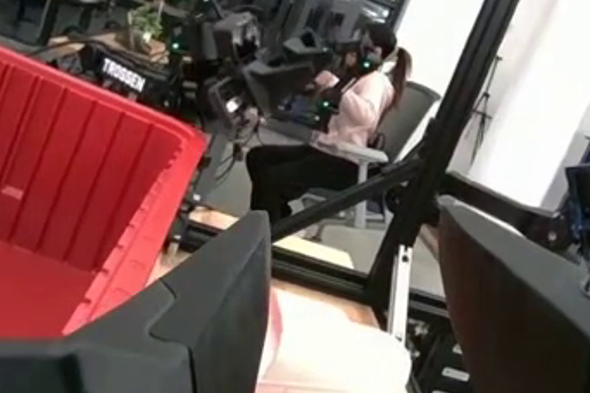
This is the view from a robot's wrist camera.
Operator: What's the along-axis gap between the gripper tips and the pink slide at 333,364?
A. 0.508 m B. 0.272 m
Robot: B
